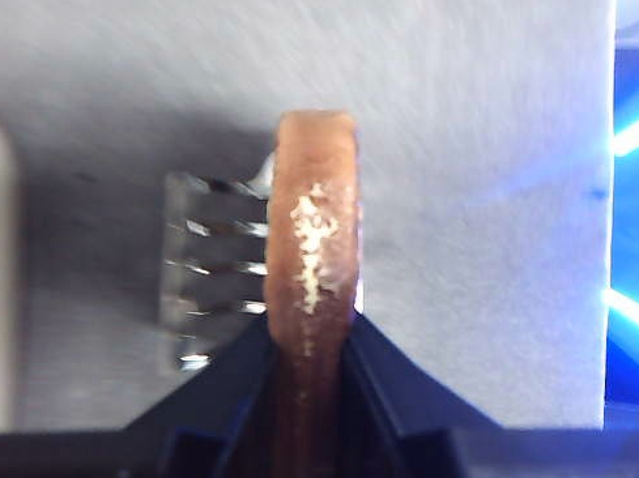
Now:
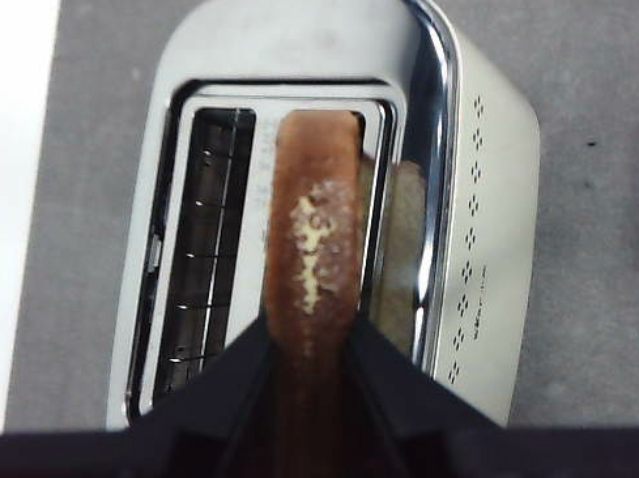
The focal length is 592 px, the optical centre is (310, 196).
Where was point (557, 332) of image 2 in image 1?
[58, 397]
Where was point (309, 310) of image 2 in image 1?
moved
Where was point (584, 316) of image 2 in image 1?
[85, 375]
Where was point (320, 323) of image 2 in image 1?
moved
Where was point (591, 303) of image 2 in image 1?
[91, 360]
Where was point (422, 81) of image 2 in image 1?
out of view
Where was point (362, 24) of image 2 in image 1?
out of view
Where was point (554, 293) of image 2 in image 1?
[55, 352]
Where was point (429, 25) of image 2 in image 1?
out of view
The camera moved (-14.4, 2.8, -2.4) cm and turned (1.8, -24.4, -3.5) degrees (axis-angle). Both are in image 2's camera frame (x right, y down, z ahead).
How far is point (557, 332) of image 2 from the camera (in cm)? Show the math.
In image 1: (58, 397)
Lens distortion: small
Without the rotation = (58, 397) rotated by (-1.8, 24.4, 3.5) degrees = (311, 393)
Shift in x = 311 - 557 = -246 px
Pixels from centre = 311 - 310 = 1 px
Depth = (focal length * move right - pixels from centre * move ahead) / shift = (592 * (-14.4) - 1 * (-2.4)) / (-246) = (-8524.8 - (-2.4)) / (-246) = -8522.4 / (-246) = 34.6 cm
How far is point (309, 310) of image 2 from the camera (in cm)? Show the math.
In image 1: it moved, so can't triangulate
Depth by eye ≈ 10.2 cm
